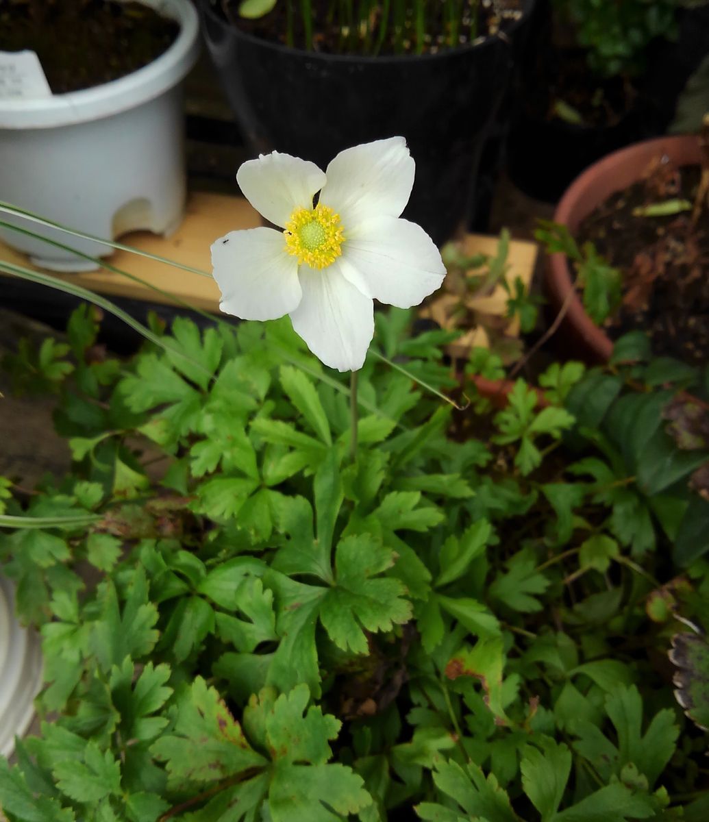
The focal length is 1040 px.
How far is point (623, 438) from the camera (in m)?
0.422
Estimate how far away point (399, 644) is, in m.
0.377
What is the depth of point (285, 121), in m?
0.456
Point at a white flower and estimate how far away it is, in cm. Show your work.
Position in the image: (328, 247)
Edge pixels: (234, 315), (412, 183)
Span in the image = sqrt((412 - 234)^2 + (315 - 183)^2) = 222 px
True span: about 6.7 cm
Distance from the camera = focal length * true span / span in the image = 1040 * 6.7 / 222 = 31.4 cm
